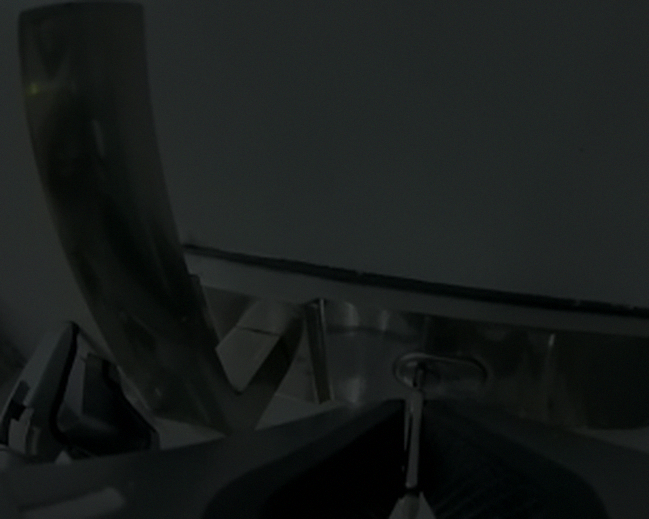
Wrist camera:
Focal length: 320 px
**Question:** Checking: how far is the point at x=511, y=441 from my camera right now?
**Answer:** 6.5 cm, roughly.

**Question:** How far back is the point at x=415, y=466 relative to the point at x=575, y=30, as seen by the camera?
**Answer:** Approximately 4.2 cm.

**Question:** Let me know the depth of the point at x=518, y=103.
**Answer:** The camera is 6.9 cm from the point at x=518, y=103.

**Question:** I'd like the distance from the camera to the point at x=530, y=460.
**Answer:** Roughly 5.6 cm from the viewpoint.

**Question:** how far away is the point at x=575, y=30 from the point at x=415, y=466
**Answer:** About 14.2 cm apart.

